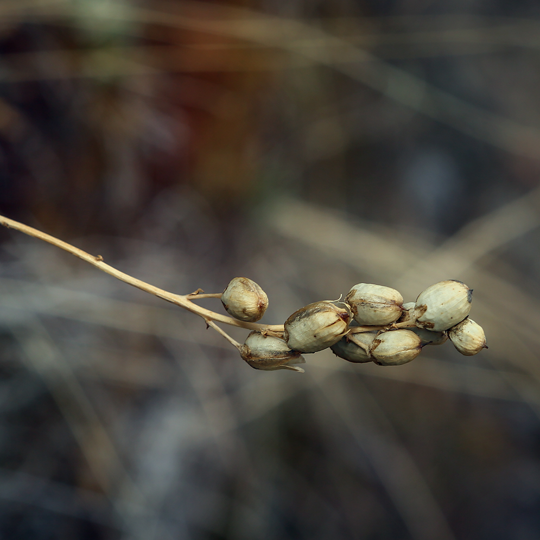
The dried seed capsule located at (x=316, y=326) is at a depth of 6 centimeters.
The camera is separated from the seed pod cluster by 7 centimeters.
Pixel (x=250, y=301) is at a depth of 7 centimeters.
